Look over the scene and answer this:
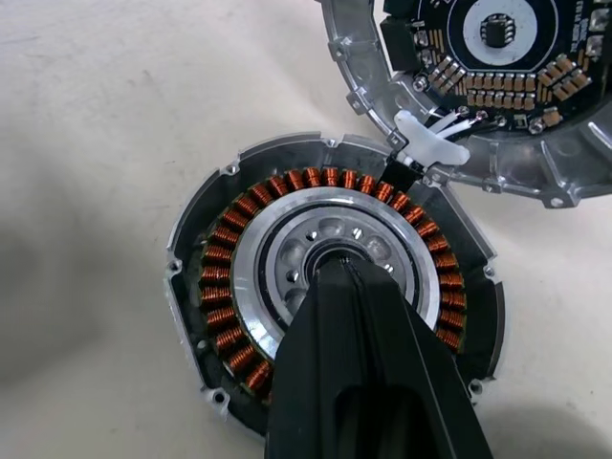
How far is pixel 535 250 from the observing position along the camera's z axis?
0.15m

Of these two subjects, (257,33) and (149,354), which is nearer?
(149,354)

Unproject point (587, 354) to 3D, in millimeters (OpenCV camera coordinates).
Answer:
(102, 44, 134)

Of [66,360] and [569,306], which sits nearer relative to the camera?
[66,360]

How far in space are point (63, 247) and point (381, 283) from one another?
10.5 centimetres

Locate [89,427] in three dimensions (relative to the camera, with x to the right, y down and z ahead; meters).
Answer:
(-0.058, 0.053, 0.101)

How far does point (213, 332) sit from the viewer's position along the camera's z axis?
97 millimetres

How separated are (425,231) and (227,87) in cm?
10.7

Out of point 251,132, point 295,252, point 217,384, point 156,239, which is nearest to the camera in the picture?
point 217,384

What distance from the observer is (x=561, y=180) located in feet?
0.32

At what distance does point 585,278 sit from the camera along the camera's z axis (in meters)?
0.15

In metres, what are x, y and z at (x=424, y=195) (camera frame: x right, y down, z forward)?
(0.041, -0.012, 0.128)

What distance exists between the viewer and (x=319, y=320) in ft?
0.23

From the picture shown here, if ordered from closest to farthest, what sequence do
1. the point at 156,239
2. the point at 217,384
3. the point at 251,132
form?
the point at 217,384 → the point at 156,239 → the point at 251,132

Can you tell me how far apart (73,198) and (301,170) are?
0.08 meters

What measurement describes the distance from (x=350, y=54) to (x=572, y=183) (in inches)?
2.70

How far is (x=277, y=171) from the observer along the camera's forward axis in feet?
0.41

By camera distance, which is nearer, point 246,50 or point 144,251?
point 144,251

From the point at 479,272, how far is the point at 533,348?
0.143ft

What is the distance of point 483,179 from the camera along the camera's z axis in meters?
0.11

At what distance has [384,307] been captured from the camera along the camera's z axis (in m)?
0.07

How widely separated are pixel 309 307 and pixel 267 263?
0.03 metres

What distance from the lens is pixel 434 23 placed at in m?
0.09
